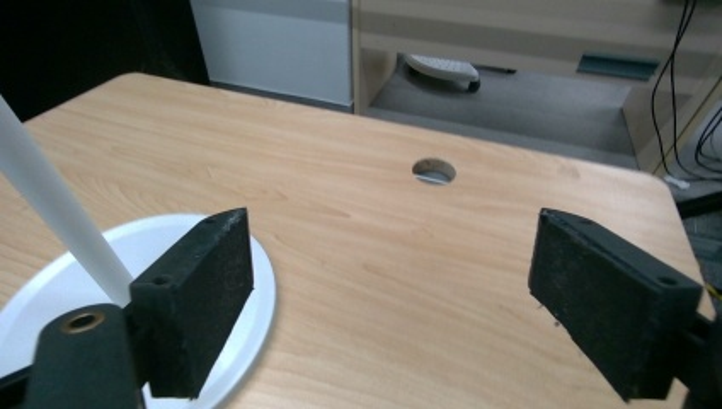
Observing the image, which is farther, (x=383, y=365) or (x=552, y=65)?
(x=552, y=65)

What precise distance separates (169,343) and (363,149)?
1.309ft

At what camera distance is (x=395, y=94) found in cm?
188.3

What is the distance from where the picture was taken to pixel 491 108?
1.79m

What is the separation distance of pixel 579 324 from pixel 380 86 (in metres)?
1.92

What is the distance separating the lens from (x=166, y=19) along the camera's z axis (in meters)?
1.36

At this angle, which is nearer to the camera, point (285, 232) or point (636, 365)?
point (636, 365)

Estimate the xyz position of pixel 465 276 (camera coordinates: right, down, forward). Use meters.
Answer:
(0.090, 0.060, 0.312)

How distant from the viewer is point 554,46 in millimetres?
1230

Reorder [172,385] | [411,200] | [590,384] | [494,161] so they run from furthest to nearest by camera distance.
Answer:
[494,161], [411,200], [590,384], [172,385]

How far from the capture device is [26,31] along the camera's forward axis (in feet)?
4.20

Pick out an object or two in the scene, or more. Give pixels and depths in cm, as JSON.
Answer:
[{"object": "pole", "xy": [58, 222], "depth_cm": 20.2}]

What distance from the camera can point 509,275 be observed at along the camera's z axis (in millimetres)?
313

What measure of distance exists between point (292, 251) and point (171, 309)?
0.27 meters

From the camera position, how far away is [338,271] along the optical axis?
0.32m

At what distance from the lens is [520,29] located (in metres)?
1.24

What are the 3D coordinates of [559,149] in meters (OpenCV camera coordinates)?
(0.837, -0.236, 1.538)
